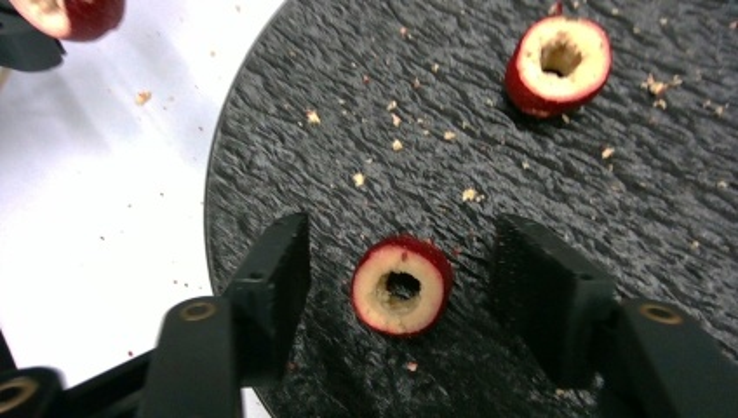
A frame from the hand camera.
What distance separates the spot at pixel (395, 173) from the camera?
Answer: 0.135 meters
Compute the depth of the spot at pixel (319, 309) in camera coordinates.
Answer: 0.129 meters
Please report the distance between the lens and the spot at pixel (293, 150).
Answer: 0.139 meters
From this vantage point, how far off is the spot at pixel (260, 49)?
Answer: 0.140 meters
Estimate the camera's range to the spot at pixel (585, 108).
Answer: 0.124 meters
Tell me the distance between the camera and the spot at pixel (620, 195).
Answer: 0.118 meters
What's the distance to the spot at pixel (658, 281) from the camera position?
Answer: 0.112 meters
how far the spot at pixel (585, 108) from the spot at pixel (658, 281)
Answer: 0.058 meters
